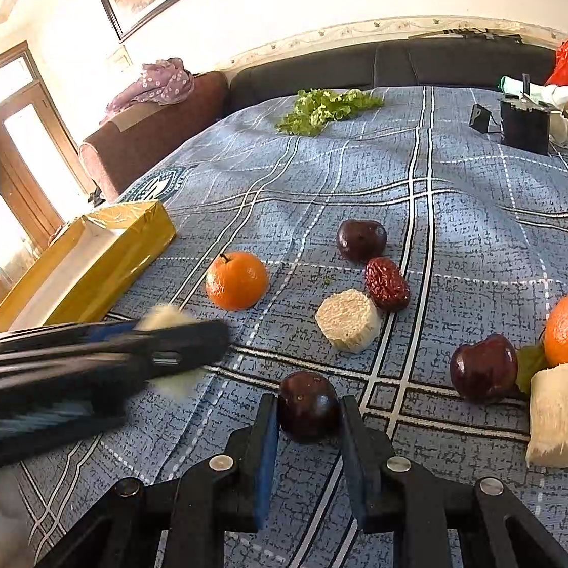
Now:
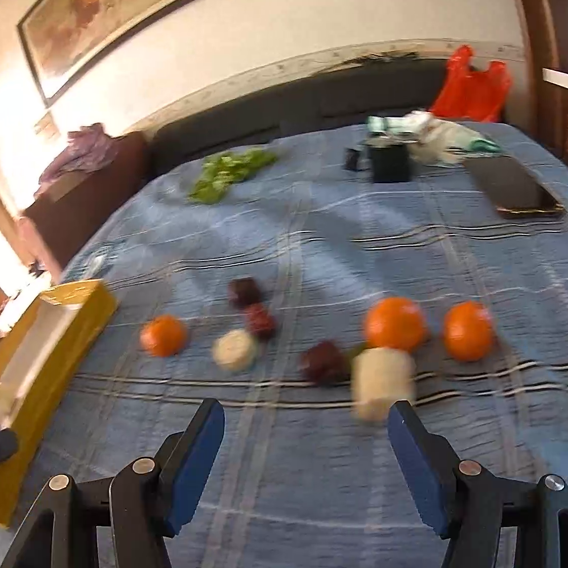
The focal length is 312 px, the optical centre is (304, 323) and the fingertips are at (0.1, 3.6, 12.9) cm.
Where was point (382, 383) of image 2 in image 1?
out of view
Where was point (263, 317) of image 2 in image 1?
[392, 278]
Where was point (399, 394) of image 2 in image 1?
out of view
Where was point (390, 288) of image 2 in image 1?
[556, 277]
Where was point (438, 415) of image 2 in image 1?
out of view
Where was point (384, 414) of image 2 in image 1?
[559, 463]
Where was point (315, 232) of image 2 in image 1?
[450, 183]
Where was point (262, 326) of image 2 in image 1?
[390, 291]
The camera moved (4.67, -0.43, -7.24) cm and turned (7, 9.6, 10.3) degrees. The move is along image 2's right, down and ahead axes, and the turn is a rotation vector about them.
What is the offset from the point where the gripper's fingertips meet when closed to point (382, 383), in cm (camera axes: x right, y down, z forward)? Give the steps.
In image 1: out of view, so can't triangulate
Estimated depth ≈ 15.7 cm
Right of the camera ≈ 4.1 cm
Down from the camera ≈ 3.2 cm
From the fingertips = (right, down, depth) − fingertips = (4.1, 3.2, 15.7) − (0.1, 3.6, 12.9) = (4.0, -0.4, 2.8) cm
If I closed now, would that point be between the fingertips? no
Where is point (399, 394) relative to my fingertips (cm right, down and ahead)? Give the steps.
In image 1: out of view, so can't triangulate
Estimated depth ≈ 15.3 cm
Right of the camera ≈ 4.9 cm
Down from the camera ≈ 3.7 cm
From the fingertips = (right, down, depth) − fingertips = (4.9, 3.7, 15.3) − (0.1, 3.6, 12.9) = (4.8, 0.1, 2.4) cm
If I closed now, would that point be between the fingertips? no
